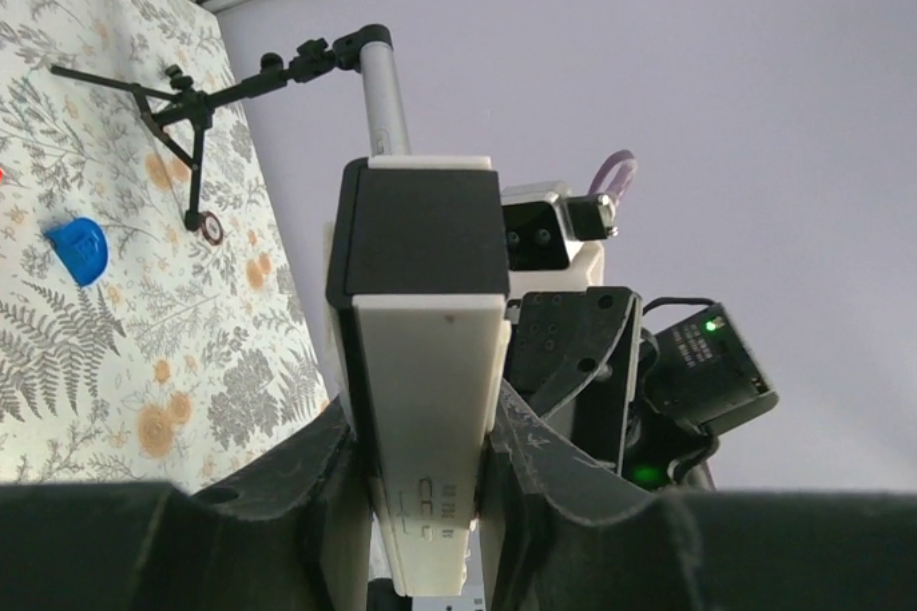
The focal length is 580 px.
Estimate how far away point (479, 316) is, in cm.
7.3
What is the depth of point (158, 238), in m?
0.559
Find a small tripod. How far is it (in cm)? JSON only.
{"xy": [358, 54], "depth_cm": 51.8}
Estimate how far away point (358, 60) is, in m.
0.521
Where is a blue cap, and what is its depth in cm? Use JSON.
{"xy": [79, 242], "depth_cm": 43.6}
